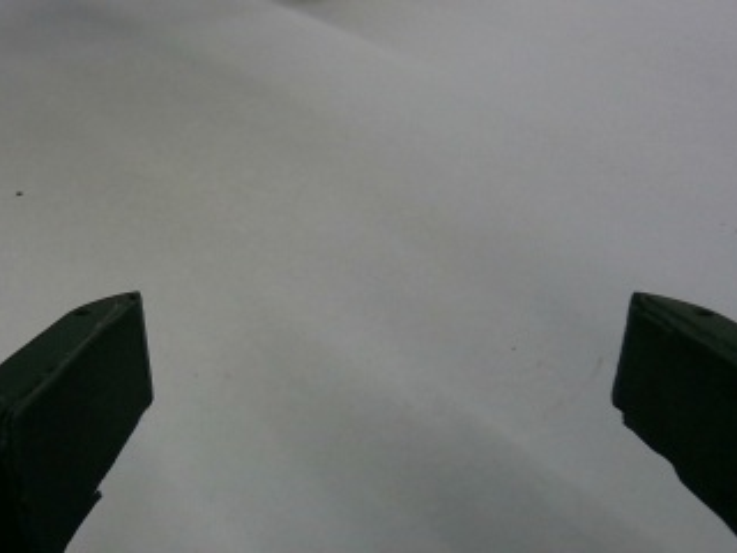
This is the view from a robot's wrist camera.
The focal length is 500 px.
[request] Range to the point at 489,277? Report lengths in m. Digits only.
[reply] 0.165
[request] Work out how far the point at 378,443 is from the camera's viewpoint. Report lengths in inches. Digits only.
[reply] 5.2
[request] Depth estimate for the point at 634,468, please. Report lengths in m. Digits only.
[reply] 0.130
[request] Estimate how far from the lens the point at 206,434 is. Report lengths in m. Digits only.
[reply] 0.130
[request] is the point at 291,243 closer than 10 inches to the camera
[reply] yes
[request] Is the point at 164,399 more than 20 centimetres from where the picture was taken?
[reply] no
